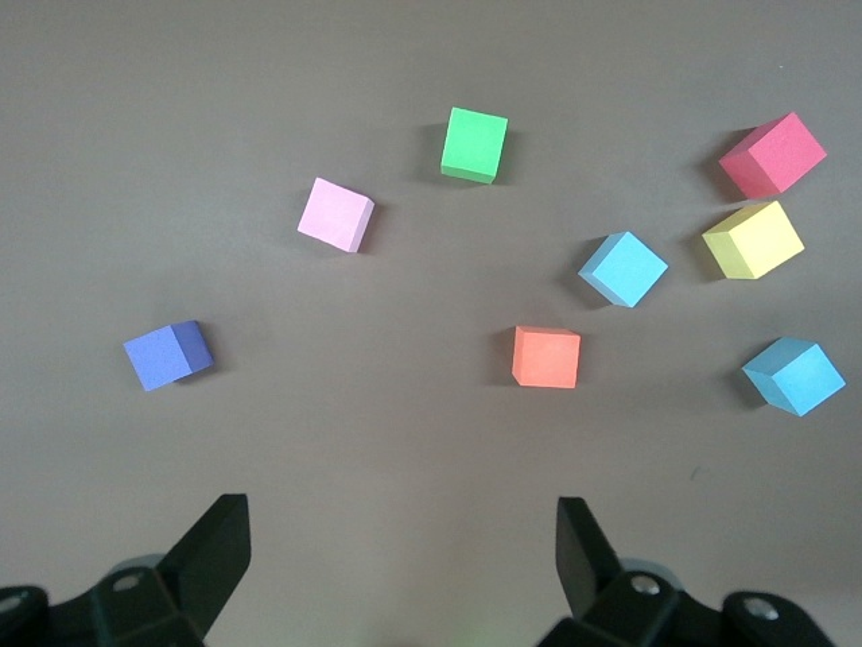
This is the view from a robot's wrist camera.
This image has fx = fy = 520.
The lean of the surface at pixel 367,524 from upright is 90 degrees.
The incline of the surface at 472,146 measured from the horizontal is 1 degree.
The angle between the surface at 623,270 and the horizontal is 2 degrees.
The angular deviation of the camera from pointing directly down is 7 degrees.
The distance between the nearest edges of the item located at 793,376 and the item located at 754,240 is 9.4 cm.
